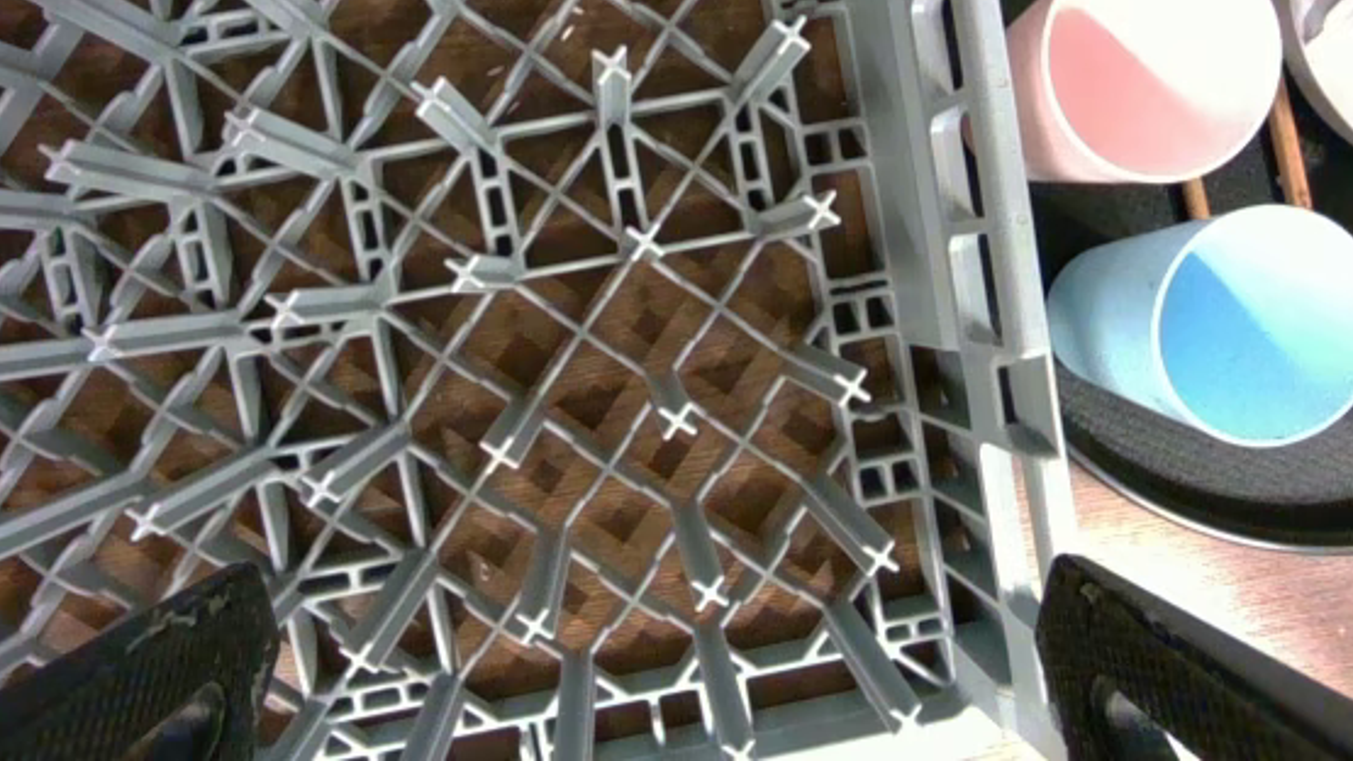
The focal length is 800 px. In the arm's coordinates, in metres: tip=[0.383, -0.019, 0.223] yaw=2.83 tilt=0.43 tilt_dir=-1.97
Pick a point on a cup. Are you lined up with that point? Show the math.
Cup: pixel (1215, 313)
Going straight down, the gripper lands at: (635, 389)
Error right in the picture ≈ 0.216 m
Error up in the picture ≈ 0.034 m
Picture right, in the arm's axes = (cos(yaw), sin(yaw)) = (cos(2.83), sin(2.83)) = (-0.952, 0.307)
Picture up, in the arm's axes = (-sin(yaw), cos(yaw)) = (-0.307, -0.952)
Move = error right * picture right + error up * picture up = 0.216 * (-0.952, 0.307) + 0.034 * (-0.307, -0.952) = (-0.216, 0.034) m
Target = tip + move = (0.383, -0.019) + (-0.216, 0.034) = (0.167, 0.015) m
Distance to move = sqrt((-0.216)^2 + 0.034^2) = 0.219 m
Lined up (within 0.02 m)? 0.219 >= 0.02, so no
